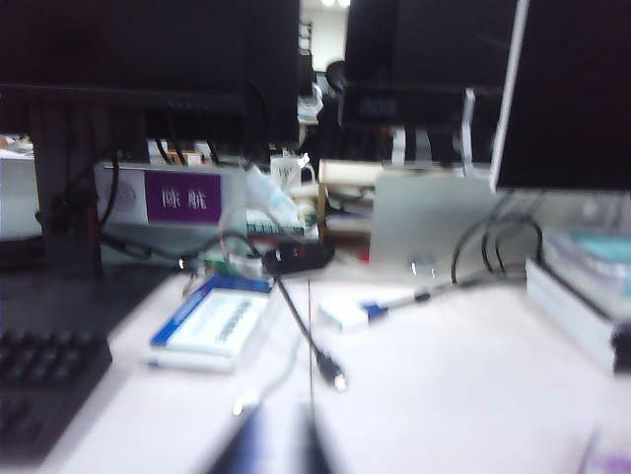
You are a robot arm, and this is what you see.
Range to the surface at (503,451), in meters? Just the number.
0.367
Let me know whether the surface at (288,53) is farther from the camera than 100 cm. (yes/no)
no
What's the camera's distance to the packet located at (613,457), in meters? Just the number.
0.359
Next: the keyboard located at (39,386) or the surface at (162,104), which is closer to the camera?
keyboard located at (39,386)
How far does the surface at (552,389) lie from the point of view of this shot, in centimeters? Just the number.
44.7
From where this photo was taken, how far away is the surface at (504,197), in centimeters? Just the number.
66.4
